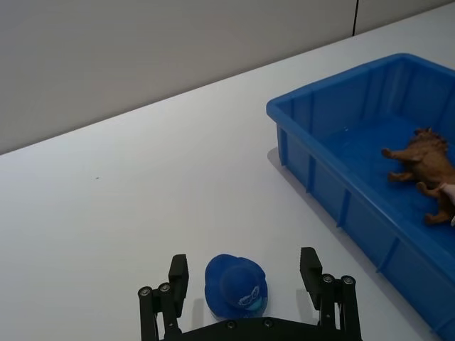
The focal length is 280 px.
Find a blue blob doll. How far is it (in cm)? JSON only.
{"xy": [236, 286], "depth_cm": 17.4}
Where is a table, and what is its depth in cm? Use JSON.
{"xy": [107, 214], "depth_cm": 28.8}
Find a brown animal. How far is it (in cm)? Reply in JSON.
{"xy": [426, 158], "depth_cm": 24.2}
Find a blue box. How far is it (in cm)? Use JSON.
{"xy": [313, 114], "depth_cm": 29.3}
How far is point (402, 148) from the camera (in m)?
0.296
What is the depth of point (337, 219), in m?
0.232
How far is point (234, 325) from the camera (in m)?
0.124
